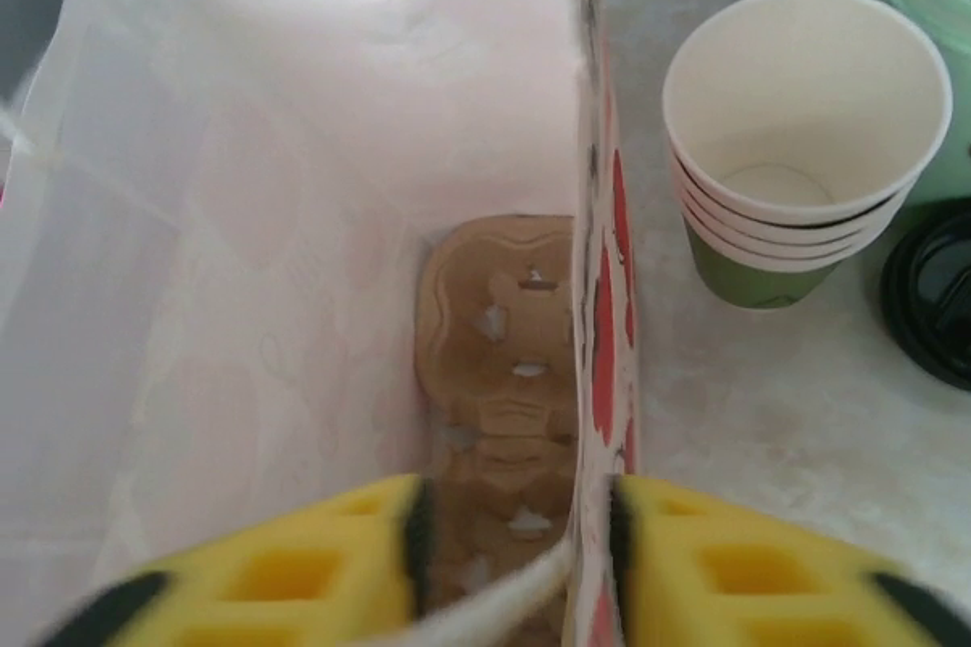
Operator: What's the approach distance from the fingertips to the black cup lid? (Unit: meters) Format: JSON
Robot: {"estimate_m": 0.19}
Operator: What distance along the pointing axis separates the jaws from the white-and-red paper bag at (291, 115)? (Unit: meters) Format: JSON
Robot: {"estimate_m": 0.14}
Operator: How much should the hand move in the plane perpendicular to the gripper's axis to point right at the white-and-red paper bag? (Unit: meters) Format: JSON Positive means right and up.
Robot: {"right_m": -0.08, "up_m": 0.03}
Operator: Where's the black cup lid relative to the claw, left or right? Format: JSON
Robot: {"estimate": "right"}
